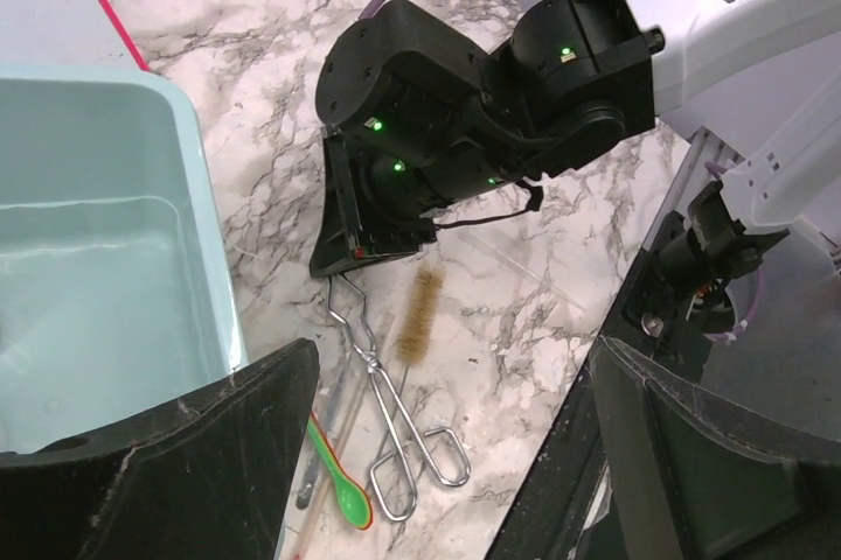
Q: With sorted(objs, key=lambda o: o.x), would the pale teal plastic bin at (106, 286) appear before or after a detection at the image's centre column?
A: before
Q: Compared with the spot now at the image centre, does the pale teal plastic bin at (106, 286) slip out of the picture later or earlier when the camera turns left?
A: later
